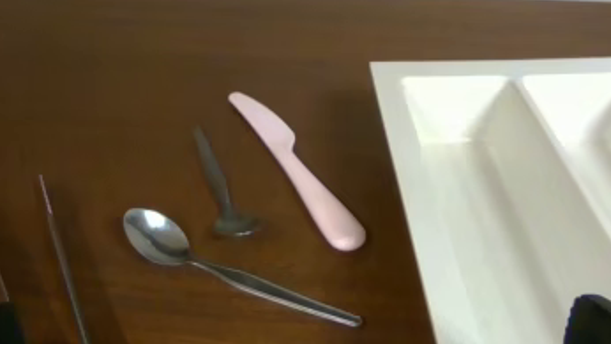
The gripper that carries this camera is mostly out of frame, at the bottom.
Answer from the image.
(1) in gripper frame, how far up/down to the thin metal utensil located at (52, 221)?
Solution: Move the gripper 0.128m down.
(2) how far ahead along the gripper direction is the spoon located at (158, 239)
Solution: 0.195m along the approach axis.
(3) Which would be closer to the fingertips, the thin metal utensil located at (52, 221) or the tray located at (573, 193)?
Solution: The tray is the closer one.
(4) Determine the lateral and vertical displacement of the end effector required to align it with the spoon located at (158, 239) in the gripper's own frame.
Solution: You'd move 0.080m to the left and 0.130m down.
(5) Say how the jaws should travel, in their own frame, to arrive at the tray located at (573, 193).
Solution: It's 0.142m to the right, 0.089m down and 0.181m forward in the gripper's frame.
